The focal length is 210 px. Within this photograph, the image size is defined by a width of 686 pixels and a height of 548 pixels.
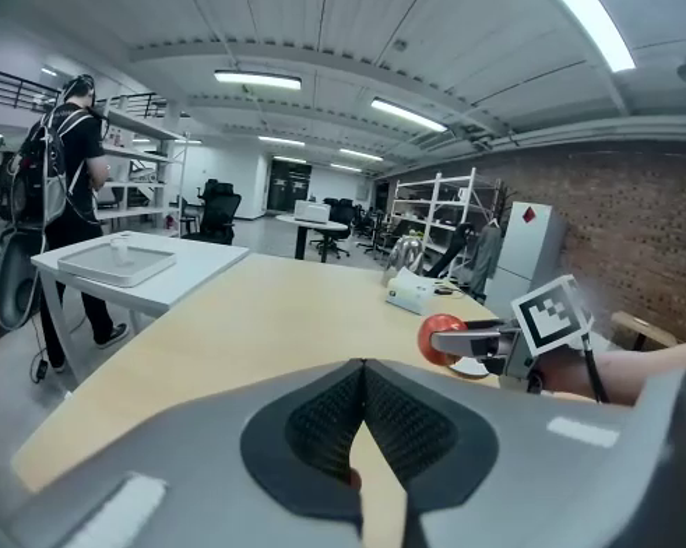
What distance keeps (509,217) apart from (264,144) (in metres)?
5.732

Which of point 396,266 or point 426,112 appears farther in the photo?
point 426,112

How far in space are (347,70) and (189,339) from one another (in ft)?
9.740

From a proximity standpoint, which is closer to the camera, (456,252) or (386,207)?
(456,252)

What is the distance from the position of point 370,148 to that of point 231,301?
543.6 centimetres

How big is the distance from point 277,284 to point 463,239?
140.1 cm

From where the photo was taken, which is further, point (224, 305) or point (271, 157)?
point (271, 157)

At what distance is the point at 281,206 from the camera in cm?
528.4

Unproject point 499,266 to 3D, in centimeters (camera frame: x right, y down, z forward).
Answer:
(193.9, -7.2, 223.1)

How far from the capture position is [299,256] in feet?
9.164

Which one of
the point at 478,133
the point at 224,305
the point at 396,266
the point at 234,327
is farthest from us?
the point at 478,133

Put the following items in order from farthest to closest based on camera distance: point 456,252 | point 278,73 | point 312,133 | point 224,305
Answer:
1. point 312,133
2. point 278,73
3. point 456,252
4. point 224,305

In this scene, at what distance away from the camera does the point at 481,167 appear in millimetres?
3112

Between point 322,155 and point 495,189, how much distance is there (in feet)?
13.285

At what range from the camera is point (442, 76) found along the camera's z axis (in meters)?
1.769

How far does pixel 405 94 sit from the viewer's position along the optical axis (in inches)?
93.03

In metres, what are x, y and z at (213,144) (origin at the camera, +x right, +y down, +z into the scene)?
(-3.575, -3.415, 4.665)

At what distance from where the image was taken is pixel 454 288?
0.934 meters

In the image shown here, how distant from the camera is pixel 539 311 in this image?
0.165m

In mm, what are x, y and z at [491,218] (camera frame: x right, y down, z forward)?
(2370, -866, 2854)

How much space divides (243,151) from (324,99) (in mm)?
2918

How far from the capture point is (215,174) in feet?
16.223

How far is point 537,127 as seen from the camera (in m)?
1.992
